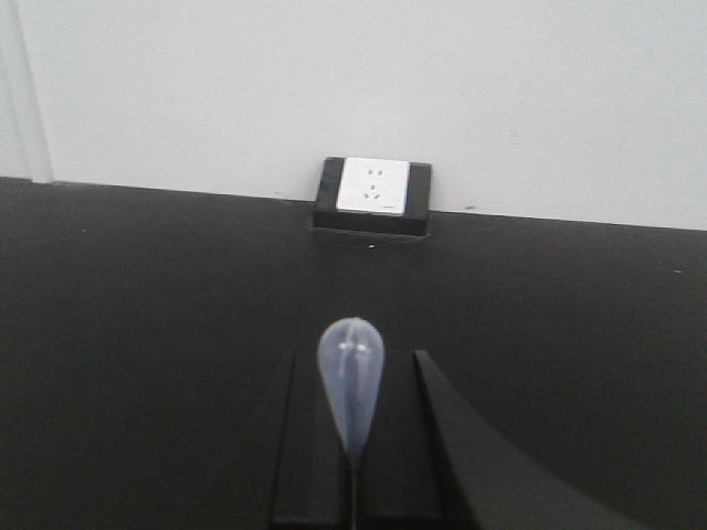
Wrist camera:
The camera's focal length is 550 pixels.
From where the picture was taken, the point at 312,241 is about 668 millimetres away.
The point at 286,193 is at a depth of 789 millimetres.
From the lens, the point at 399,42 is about 677 millimetres away.
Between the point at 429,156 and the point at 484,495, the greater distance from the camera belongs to the point at 429,156.
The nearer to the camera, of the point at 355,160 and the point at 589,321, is the point at 589,321.
